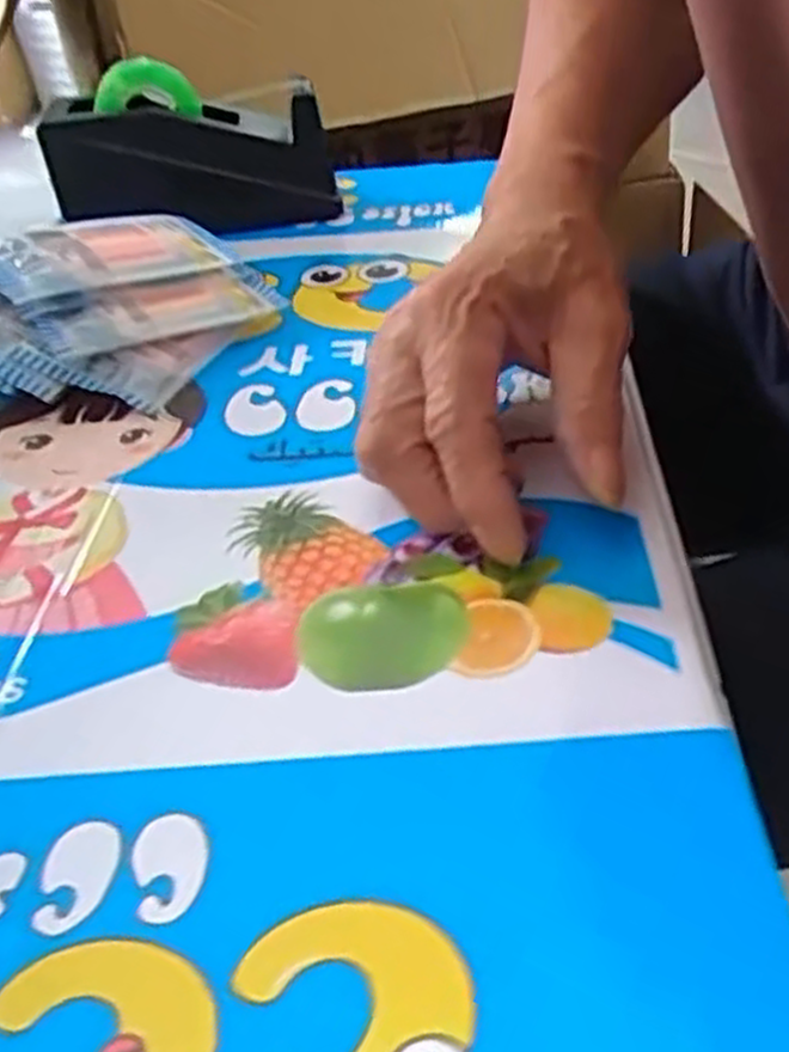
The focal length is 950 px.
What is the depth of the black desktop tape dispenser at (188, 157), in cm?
53.6
